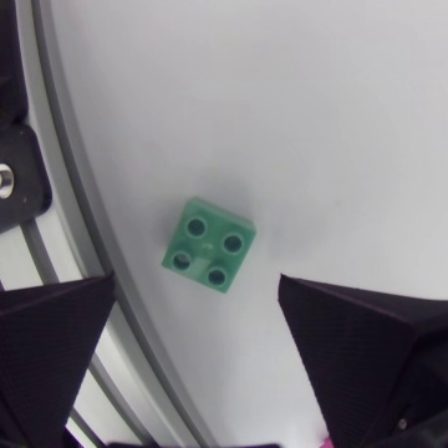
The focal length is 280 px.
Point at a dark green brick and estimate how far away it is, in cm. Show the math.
Pixel: (215, 234)
Edges: (175, 230), (243, 260)
Size in pixels = √((243 − 175)² + (260 − 230)²) = 74 px
True size ≈ 3.1 cm
Distance from the camera = focal length × true size ÷ size in pixels = 280 × 3.1 ÷ 74 = 11.7 cm
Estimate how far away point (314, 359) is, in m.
0.076
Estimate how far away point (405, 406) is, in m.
0.034
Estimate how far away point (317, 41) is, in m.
0.115
